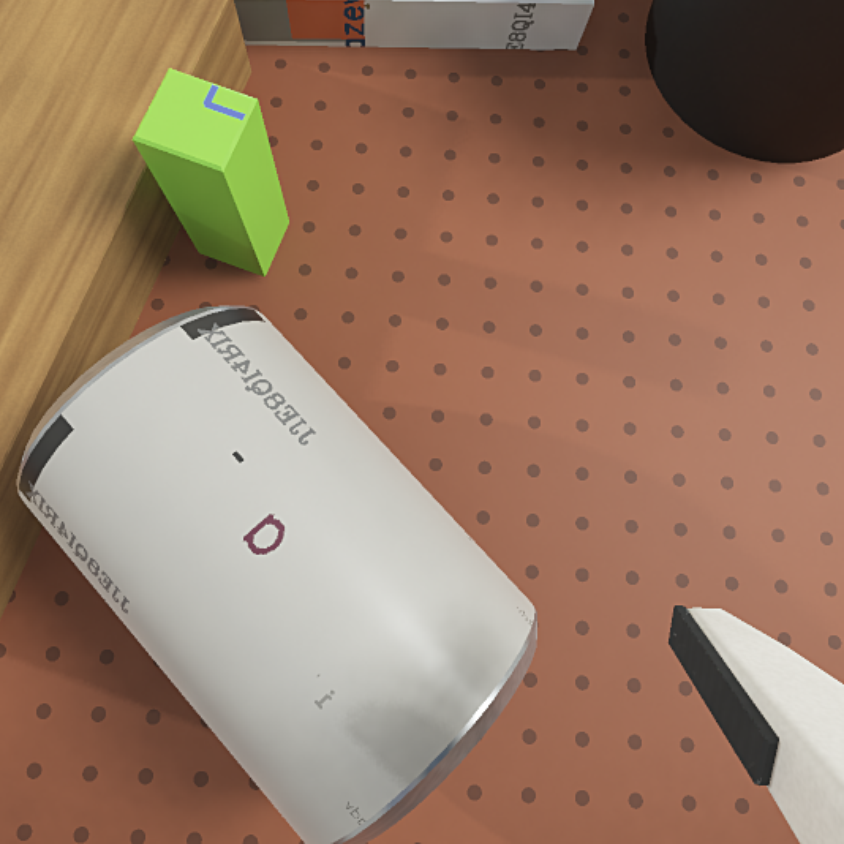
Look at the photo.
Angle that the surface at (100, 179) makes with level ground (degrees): 0
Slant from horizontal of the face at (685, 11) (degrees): 83
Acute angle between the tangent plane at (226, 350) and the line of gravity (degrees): 51
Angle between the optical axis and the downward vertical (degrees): 11
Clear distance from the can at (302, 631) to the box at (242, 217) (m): 0.03
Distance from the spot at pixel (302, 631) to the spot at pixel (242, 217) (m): 0.11
